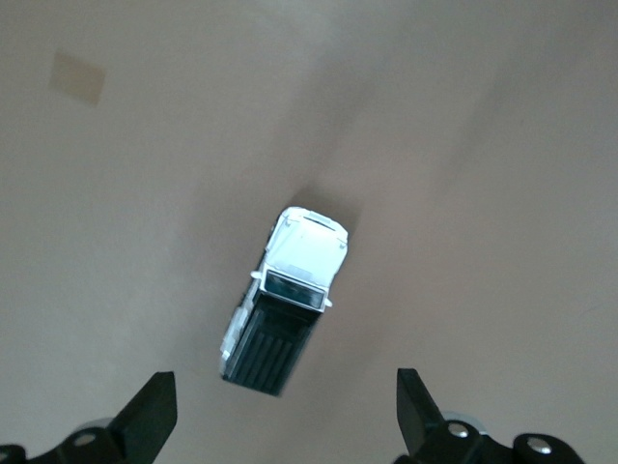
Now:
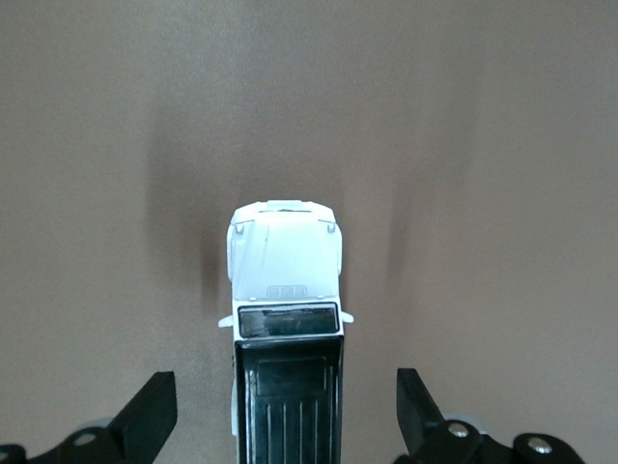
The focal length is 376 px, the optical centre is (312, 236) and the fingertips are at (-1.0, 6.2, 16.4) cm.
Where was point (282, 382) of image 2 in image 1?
[276, 324]
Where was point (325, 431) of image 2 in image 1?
[288, 361]
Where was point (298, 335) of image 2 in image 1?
[296, 301]
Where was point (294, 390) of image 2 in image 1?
[281, 331]
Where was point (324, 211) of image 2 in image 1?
[343, 233]
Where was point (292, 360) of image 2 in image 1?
[287, 314]
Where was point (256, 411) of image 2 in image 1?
[253, 333]
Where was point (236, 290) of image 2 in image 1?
[270, 258]
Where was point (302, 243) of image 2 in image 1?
[322, 247]
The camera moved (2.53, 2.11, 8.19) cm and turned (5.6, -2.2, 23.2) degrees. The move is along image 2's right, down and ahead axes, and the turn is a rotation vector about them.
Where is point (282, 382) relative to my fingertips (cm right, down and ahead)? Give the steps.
Same point in image 1: (276, 324)
Lens distortion: small
Corrected for the turn = (276, 324) rotated by (-5.6, 2.2, -23.2) degrees = (335, 367)
Shift in x = 335 − 282 = 53 px
Pixels from centre = 335 − 312 = 23 px
Depth = (focal length × move right − pixels from centre × move ahead) / shift = (376 × 2.53 − 23 × 8.19) / 53 = (951.28 − 188.37) / 53 = 762.91 / 53 = 14.4 cm
Right of the camera = (x − centre x) × depth / focal length = (282 − 312) × 14.4 / 376 = -1.1 cm
Down from the camera = (y − centre y) × depth / focal length = (382 − 236) × 14.4 / 376 = 5.6 cm
From the fingertips = (right, down, depth) − fingertips = (-1.1, 5.6, 14.4) − (-1.0, 6.2, 16.4) = (-0.1, -0.6, -2.0) cm
Would closing now pinch that exact spot? yes
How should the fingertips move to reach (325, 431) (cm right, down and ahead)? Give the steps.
Same point in image 1: (288, 361)
Lens distortion: small
Corrected for the turn = (288, 361) rotated by (-5.6, 2.2, -23.2) degrees = (362, 399)
Shift in x = 362 − 325 = 37 px
Pixels from centre = 362 − 312 = 50 px
Depth = (focal length × move right − pixels from centre × move ahead) / shift = (376 × 2.53 − 50 × 8.19) / 37 = (951.28 − 409.5) / 37 = 541.78 / 37 = 14.6 cm
Right of the camera = (x − centre x) × depth / focal length = (325 − 312) × 14.6 / 376 = 0.5 cm
Down from the camera = (y − centre y) × depth / focal length = (431 − 236) × 14.6 / 376 = 7.6 cm
From the fingertips = (right, down, depth) − fingertips = (0.5, 7.6, 14.6) − (-1.0, 6.2, 16.4) = (1.5, 1.4, -1.8) cm
Would closing now pinch that exact spot? maybe
